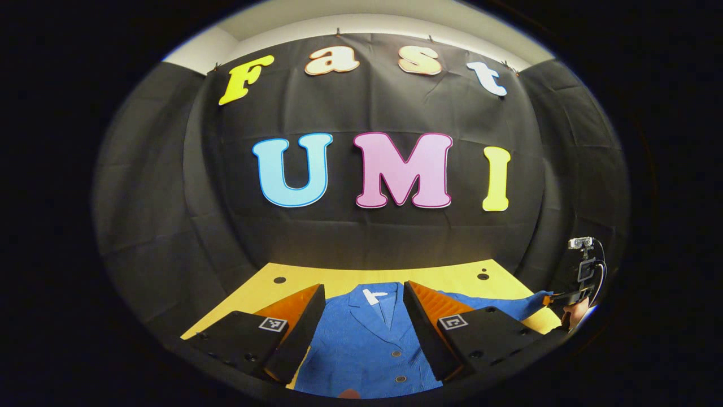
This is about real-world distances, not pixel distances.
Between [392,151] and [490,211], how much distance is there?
0.506 meters

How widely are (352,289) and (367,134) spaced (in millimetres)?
632

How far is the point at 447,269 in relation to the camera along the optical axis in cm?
66.9

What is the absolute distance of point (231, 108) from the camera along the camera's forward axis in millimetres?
561

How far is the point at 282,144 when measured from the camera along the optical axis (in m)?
0.612

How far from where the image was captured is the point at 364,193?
642mm

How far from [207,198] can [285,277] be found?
0.604m

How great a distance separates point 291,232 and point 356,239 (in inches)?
11.09

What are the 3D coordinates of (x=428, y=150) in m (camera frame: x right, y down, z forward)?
(0.244, -0.238, 0.584)

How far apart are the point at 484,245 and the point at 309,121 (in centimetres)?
95.1

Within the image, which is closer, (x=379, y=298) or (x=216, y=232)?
(x=379, y=298)

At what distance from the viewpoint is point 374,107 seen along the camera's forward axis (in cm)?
56.0

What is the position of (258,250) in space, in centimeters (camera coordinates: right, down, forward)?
(-50.2, 22.9, 76.9)

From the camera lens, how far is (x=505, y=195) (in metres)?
0.603

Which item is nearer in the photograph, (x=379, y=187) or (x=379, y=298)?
(x=379, y=298)

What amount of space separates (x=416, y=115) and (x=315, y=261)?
31.26 inches

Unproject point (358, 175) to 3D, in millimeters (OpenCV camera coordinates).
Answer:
(-7, -137, 636)

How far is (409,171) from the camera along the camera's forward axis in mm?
609

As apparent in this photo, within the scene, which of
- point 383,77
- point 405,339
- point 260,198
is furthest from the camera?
point 260,198

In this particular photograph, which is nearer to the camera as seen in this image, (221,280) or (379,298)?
(379,298)

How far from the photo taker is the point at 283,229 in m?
0.723

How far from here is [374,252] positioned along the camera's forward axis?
2.358ft

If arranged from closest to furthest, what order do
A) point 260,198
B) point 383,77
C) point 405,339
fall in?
1. point 405,339
2. point 383,77
3. point 260,198
